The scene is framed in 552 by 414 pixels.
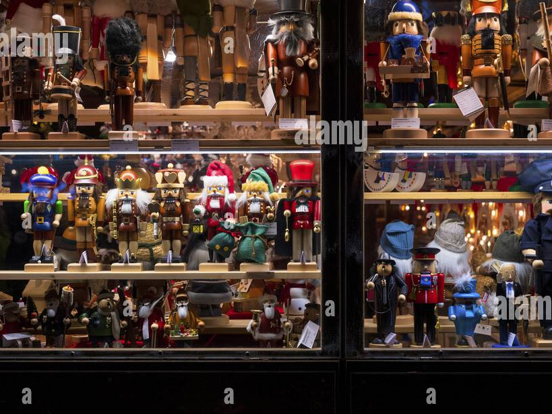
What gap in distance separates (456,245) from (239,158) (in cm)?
138

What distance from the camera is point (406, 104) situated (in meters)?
3.60

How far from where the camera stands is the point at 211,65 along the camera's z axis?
12.8 feet

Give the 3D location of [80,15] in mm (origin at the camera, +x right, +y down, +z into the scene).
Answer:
(-1150, -1129, 3827)

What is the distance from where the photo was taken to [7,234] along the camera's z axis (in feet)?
12.8

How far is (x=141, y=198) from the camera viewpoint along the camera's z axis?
389 centimetres

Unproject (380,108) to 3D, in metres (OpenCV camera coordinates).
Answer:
(0.58, -0.55, 3.52)

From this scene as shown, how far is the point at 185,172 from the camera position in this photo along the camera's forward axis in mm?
3889

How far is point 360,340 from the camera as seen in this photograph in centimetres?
332

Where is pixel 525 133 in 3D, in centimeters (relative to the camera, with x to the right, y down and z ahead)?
(145, -42, 360)

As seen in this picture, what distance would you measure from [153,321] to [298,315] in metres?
0.85

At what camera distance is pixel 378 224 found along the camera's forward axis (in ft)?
11.7

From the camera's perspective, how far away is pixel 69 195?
3.92 metres

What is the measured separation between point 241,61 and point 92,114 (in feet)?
3.07

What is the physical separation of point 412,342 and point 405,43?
168cm

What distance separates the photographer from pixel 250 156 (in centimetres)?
379

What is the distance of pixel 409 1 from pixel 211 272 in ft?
6.30

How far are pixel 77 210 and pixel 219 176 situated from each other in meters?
0.85
